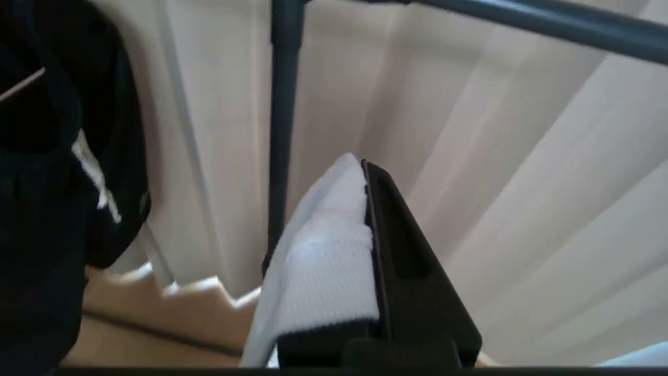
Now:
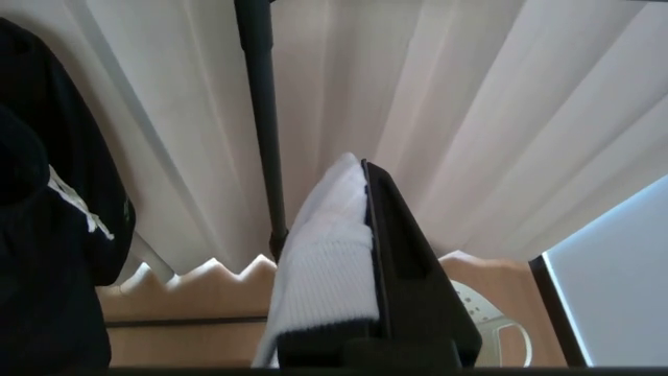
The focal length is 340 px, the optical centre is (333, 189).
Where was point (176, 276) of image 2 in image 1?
[175, 284]
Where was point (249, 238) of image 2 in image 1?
[255, 264]
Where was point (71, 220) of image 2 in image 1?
[85, 194]
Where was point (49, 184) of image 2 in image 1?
[74, 147]
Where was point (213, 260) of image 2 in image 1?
[215, 279]
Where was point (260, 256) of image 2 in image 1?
[259, 288]
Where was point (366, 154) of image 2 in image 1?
hidden
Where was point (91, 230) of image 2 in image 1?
[100, 205]
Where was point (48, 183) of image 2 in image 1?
[73, 145]
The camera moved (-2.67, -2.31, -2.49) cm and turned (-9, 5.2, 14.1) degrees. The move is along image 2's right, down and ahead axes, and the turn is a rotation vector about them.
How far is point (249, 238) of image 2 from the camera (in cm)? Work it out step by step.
Same point in image 1: (255, 264)
Lens distortion: small
Without the rotation = (255, 264) rotated by (9, -5.2, -14.1) degrees = (239, 231)
Parallax in x = 239 - 249 = -10 px
Pixels from centre = 239 - 333 = -94 px
Depth = (focal length × move right - pixels from centre × move ahead) / parallax = (340 × (-2.67) - (-94) × (-2.49)) / (-10) = (-907.8 - 234.06) / (-10) = -1141.86 / (-10) = 114.2 cm
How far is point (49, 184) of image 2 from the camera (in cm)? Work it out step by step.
Same point in image 1: (74, 147)
Lens distortion: too large to triangulate
Depth by eye ≈ 42.0 cm
